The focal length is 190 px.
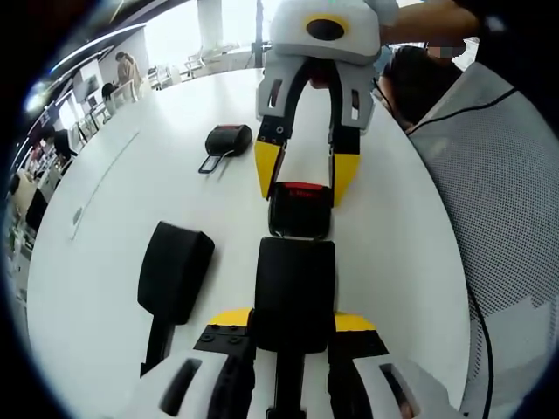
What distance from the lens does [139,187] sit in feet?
0.602

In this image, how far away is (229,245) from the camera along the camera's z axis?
14.6 centimetres

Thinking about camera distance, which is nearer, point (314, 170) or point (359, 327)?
point (359, 327)

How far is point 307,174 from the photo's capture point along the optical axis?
0.187 metres

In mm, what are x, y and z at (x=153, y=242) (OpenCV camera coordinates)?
(-104, 15, 115)

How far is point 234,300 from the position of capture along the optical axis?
123 millimetres

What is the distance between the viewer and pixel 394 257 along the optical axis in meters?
0.140

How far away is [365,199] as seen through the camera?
172 millimetres

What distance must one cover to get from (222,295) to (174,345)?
0.202 ft

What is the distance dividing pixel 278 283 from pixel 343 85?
0.502 ft

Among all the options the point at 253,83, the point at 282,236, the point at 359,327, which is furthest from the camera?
the point at 253,83

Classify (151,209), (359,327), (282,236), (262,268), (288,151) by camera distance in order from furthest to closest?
1. (288,151)
2. (151,209)
3. (282,236)
4. (262,268)
5. (359,327)

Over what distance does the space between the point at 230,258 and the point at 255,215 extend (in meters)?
0.045

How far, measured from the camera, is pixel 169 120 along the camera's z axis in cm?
28.0

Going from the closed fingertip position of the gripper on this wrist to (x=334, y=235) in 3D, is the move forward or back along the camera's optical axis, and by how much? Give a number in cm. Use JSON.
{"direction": "forward", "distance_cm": 3.6}

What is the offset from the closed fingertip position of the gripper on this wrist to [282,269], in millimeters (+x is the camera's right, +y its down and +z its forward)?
(-7, -31, -7)

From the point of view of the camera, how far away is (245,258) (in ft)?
0.460

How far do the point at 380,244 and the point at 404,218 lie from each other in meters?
0.047

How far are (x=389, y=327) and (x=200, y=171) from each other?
0.237m

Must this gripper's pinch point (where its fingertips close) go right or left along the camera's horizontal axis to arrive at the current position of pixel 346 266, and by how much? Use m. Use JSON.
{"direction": "right", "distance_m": 0.042}

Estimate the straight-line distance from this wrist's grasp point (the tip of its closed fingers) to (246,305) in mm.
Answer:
33

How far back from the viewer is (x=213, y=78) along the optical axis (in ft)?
1.474

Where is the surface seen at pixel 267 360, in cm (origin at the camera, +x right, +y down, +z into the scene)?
(-1.4, 9.5, 10.1)

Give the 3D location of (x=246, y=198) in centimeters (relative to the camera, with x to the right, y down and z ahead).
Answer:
(-3.8, -2.3, 17.0)

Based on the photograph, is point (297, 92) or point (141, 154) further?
point (141, 154)

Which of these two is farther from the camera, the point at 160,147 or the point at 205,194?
the point at 160,147

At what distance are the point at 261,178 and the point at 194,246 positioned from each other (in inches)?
2.94
